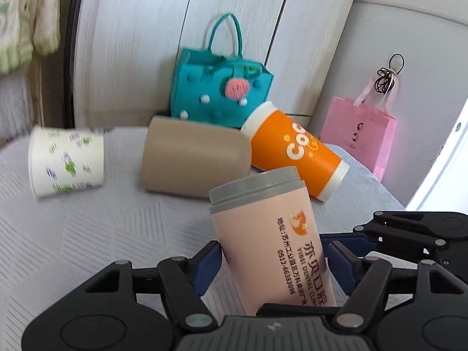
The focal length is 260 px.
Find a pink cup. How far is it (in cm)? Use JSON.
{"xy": [269, 245], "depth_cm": 12.6}
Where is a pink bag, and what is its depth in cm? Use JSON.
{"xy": [359, 138], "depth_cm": 92.7}
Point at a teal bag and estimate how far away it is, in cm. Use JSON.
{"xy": [219, 86], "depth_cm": 69.2}
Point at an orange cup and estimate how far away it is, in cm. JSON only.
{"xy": [295, 152], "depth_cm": 30.7}
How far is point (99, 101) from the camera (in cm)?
68.0
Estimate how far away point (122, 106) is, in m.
0.742
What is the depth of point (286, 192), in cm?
13.0
